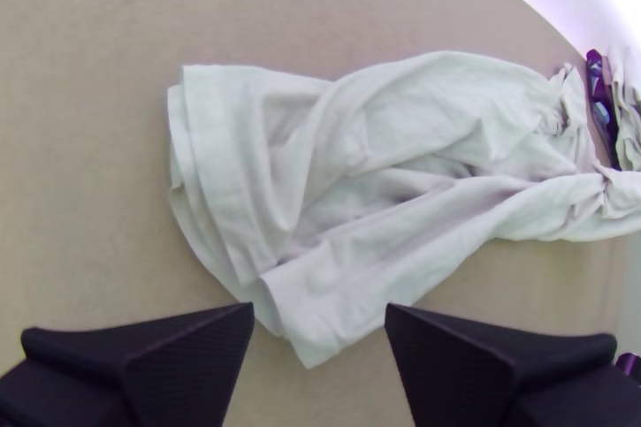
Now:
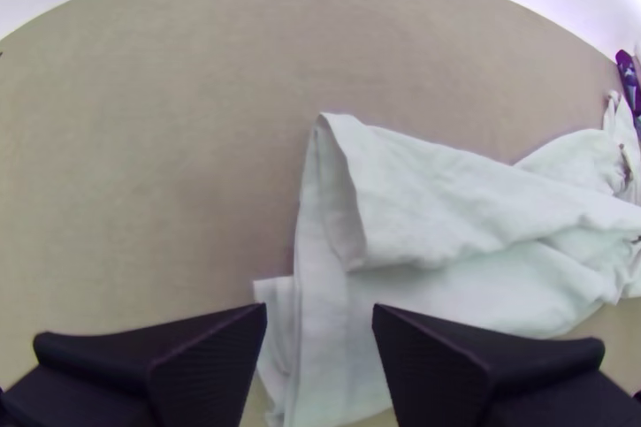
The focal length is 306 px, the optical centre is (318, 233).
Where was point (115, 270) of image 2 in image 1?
[87, 49]
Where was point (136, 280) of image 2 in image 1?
[99, 56]
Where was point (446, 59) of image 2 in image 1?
out of view
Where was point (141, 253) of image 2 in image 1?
[111, 38]
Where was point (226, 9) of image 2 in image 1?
out of view
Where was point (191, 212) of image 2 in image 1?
[157, 16]
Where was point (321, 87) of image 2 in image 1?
out of view
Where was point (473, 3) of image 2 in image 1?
out of view
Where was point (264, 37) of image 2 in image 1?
out of view
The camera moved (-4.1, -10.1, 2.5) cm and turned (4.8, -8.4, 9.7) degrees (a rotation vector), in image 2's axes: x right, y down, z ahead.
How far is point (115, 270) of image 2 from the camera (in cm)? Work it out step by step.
Same point in image 1: (87, 49)
Lens distortion: too large to triangulate
Estimated depth: about 13.2 cm
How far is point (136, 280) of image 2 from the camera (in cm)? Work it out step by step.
Same point in image 1: (99, 56)
Lens distortion: too large to triangulate
Estimated depth: about 13.4 cm
